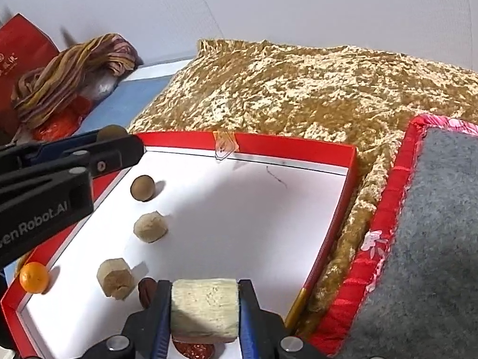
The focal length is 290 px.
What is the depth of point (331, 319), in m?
0.134
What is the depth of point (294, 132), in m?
0.249
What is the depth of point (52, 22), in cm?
67.5
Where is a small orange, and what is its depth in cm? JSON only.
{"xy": [34, 275], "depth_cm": 25.3}
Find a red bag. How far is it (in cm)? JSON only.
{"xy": [18, 49], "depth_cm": 56.3}
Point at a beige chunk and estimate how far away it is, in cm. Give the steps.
Pixel: (204, 306)
Edge pixels: (204, 279), (204, 343)
Size in the image = 343 - 279 = 64 px
Actual size ~ 2.6 cm
Depth = focal length * actual size / size in the image = 290 * 2.6 / 64 = 11.8 cm
